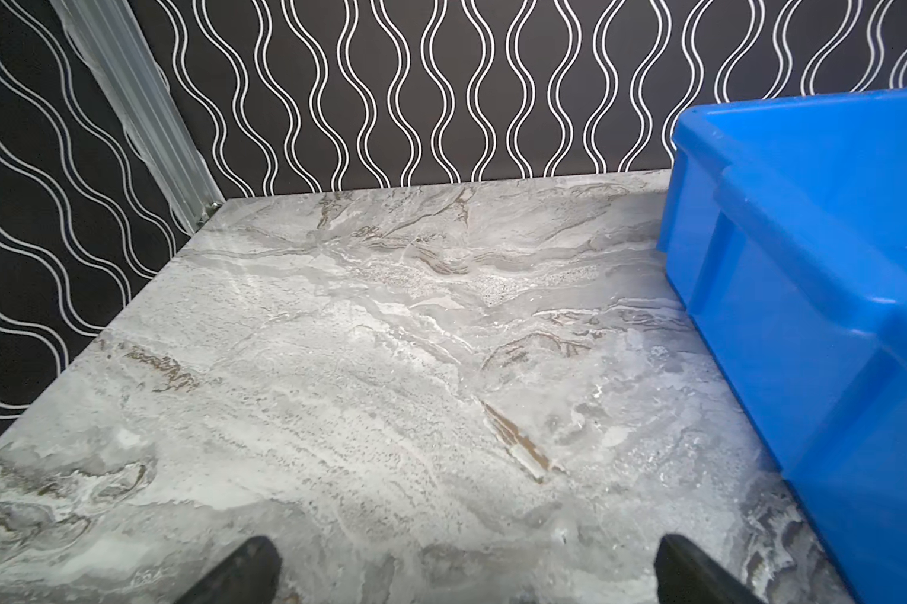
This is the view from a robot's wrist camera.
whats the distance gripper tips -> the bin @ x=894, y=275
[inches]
Estimated at 5.6 inches.
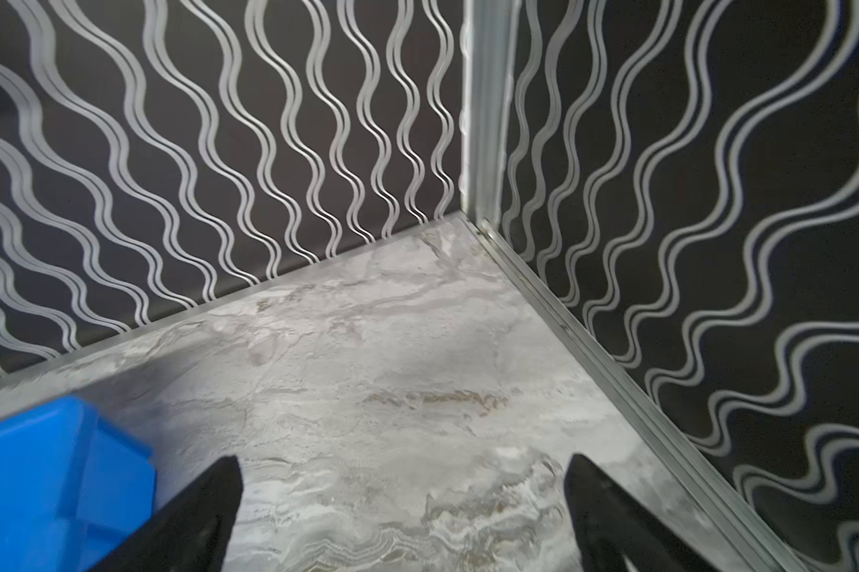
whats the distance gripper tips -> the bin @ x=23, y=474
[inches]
Estimated at 9.8 inches.
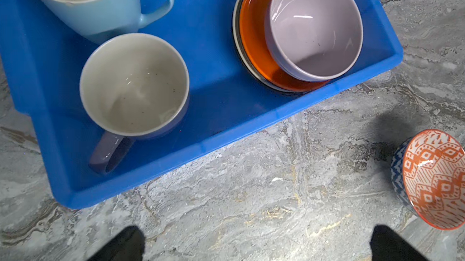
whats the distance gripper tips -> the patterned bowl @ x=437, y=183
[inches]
Estimated at 14.7 inches.
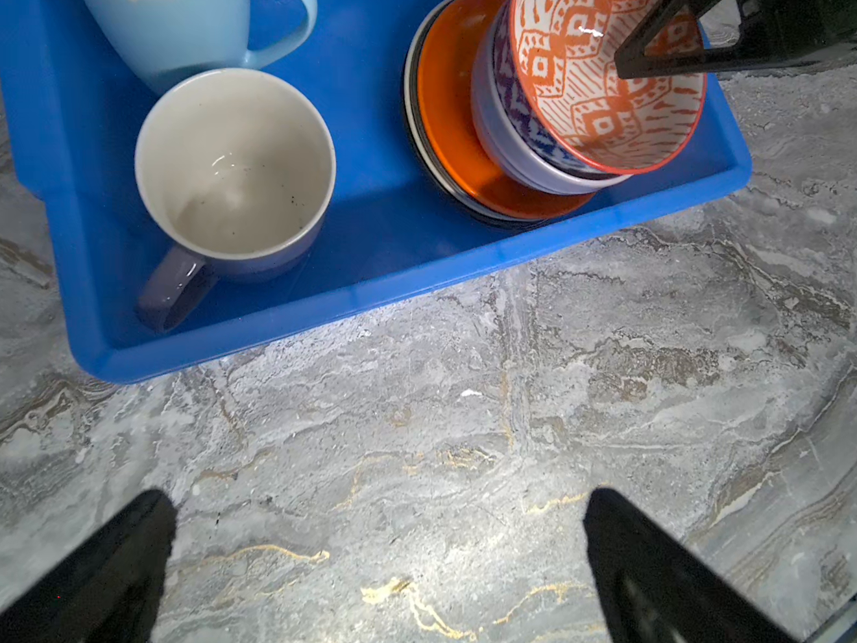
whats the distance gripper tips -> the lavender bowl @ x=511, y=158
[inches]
Estimated at 7.8 inches.
